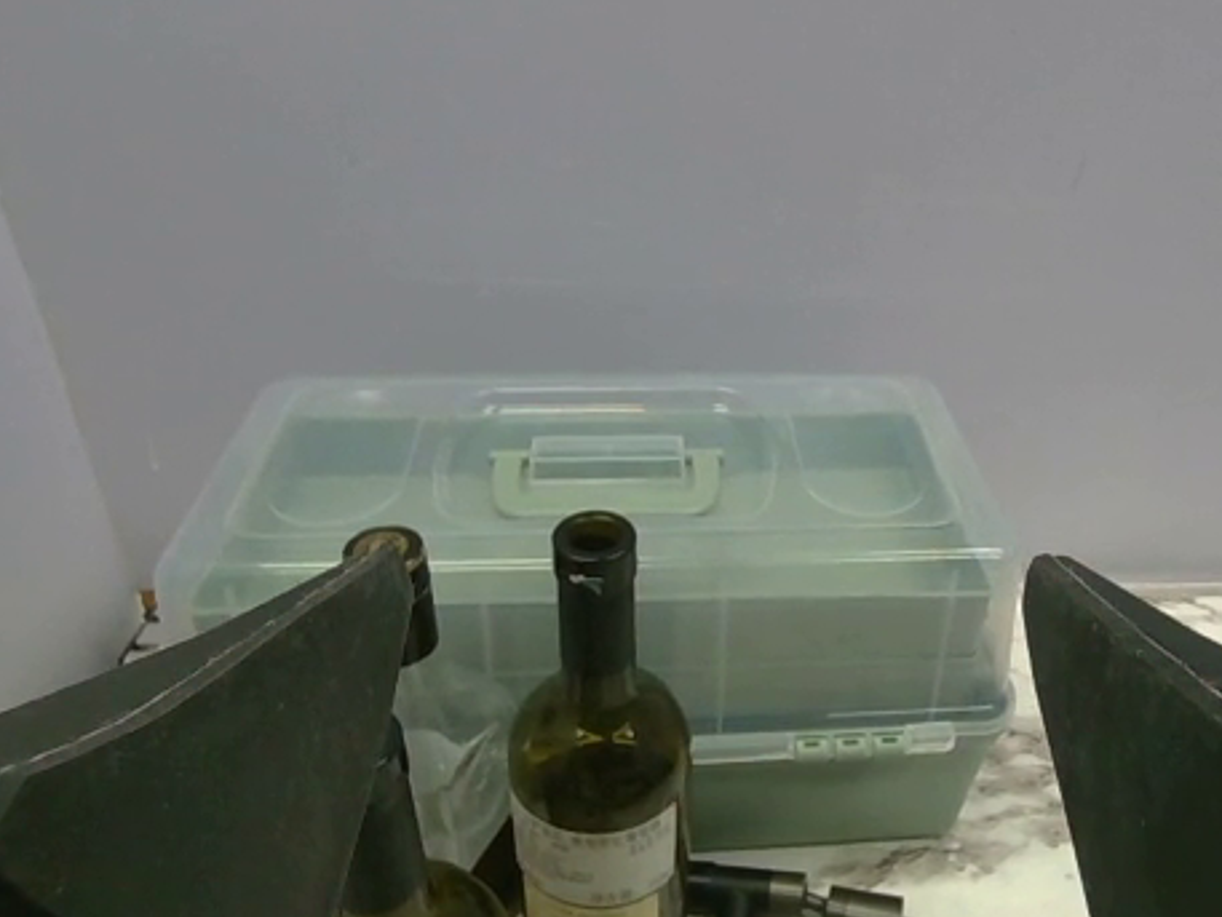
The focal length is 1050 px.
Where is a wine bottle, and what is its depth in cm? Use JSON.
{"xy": [602, 728], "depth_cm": 39.6}
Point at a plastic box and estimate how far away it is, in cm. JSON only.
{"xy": [827, 565], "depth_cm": 49.8}
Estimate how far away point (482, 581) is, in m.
0.476
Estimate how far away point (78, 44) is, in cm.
57.6
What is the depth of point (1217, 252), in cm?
69.2
